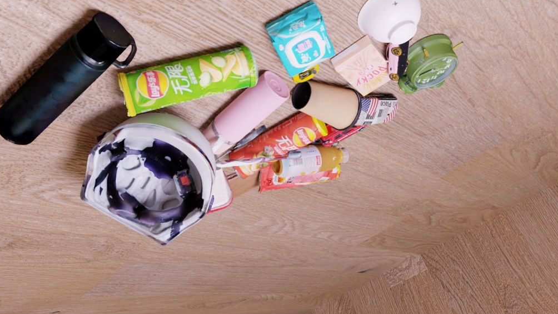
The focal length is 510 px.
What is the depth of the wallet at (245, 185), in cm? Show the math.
Edges: (229, 186), (259, 173)
Real span across the line of sight ≈ 8.1 cm
Span in pixels = √((259 − 229)² + (186 − 173)²) = 33 px
Distance from the camera = focal length × real span ÷ span in pixels = 510 × 8.1 ÷ 33 = 125.2 cm
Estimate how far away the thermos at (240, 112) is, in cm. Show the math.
Edges: (210, 145), (282, 79)
Real span across the line of sight ≈ 18.5 cm
Span in pixels = √((282 − 210)² + (145 − 79)²) = 98 px
Distance from the camera = focal length × real span ÷ span in pixels = 510 × 18.5 ÷ 98 = 96.3 cm
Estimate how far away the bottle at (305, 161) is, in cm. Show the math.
Edges: (272, 166), (348, 152)
Real span across the line of sight ≈ 18.2 cm
Span in pixels = √((348 − 272)² + (166 − 152)²) = 77 px
Distance from the camera = focal length × real span ÷ span in pixels = 510 × 18.2 ÷ 77 = 120.5 cm
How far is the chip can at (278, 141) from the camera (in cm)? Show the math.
Edges: (233, 168), (323, 122)
Real span across the line of sight ≈ 22.0 cm
Span in pixels = √((323 − 233)² + (168 − 122)²) = 101 px
Distance from the camera = focal length × real span ÷ span in pixels = 510 × 22.0 ÷ 101 = 111.1 cm
